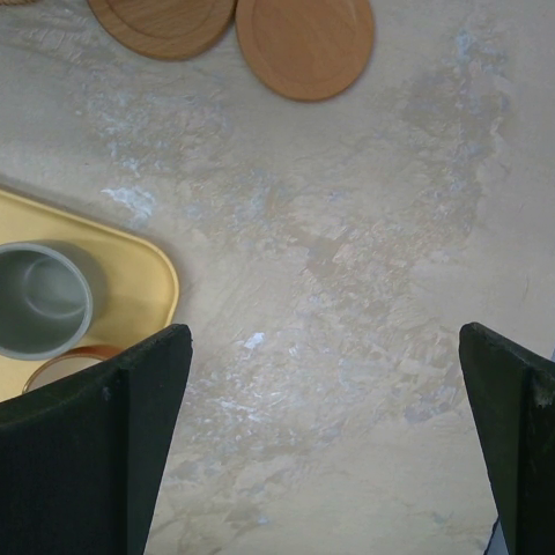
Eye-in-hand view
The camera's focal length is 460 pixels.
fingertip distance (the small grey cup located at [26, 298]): 23.2 cm
